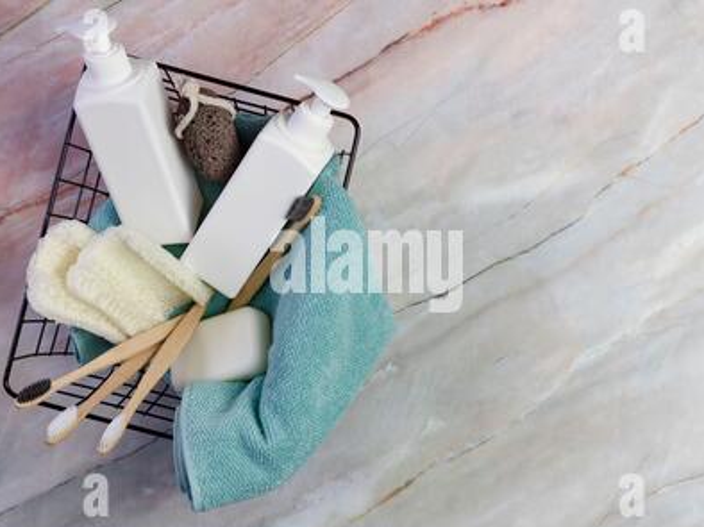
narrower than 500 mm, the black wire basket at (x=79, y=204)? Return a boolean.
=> True
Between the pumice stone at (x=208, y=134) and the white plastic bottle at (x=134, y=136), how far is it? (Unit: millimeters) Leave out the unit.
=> 58
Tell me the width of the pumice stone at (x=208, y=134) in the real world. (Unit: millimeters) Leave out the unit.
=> 44
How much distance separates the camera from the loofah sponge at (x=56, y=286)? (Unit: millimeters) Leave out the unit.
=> 1140
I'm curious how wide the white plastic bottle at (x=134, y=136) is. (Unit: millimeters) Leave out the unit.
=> 65
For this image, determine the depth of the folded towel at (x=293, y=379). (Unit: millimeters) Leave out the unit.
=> 1158
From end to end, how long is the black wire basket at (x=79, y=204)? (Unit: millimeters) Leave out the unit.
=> 349
